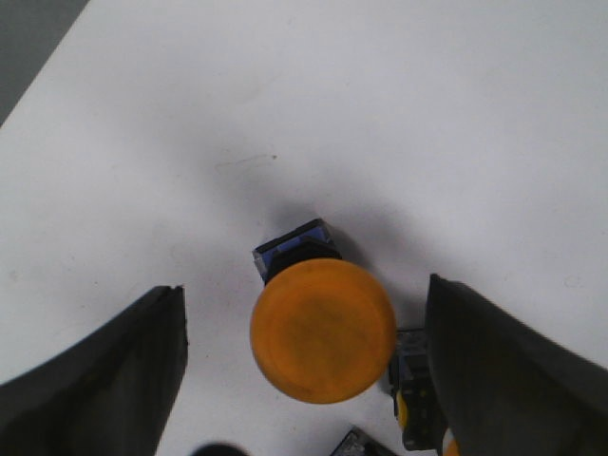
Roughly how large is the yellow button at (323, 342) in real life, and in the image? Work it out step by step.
True size ≈ 3.7 cm
Edges: (323, 258), (323, 403)
Size in pixels = 403 - 258 = 145 px
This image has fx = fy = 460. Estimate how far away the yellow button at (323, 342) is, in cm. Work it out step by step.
Distance from the camera = focal length * true size / size in pixels = 460 * 3.7 / 145 = 11.7 cm
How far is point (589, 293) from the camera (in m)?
0.20
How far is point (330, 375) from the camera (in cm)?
12.0
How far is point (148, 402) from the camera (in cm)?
9.3
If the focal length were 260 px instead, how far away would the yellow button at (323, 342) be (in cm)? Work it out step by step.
Distance from the camera = focal length * true size / size in pixels = 260 * 3.7 / 145 = 6.6 cm
